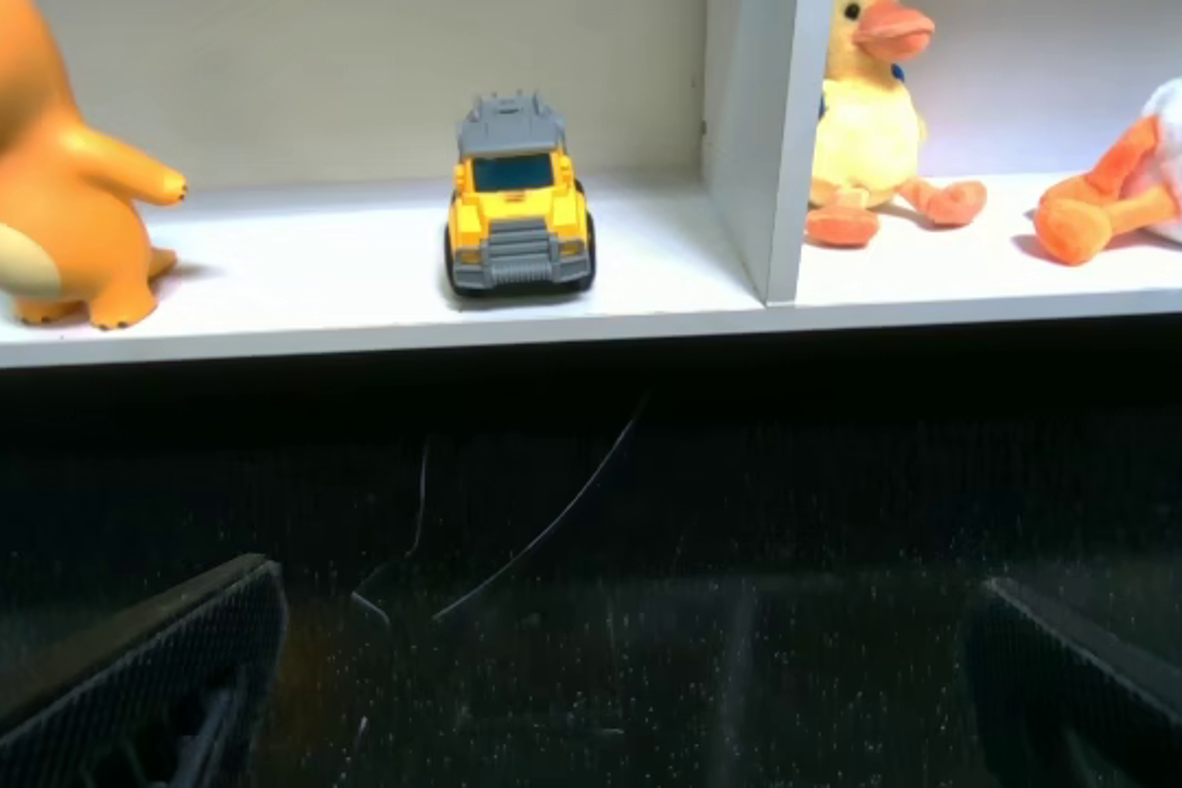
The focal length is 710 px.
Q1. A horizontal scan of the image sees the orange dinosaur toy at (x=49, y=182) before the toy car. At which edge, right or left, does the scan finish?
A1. right

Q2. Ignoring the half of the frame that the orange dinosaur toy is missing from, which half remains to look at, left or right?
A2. left

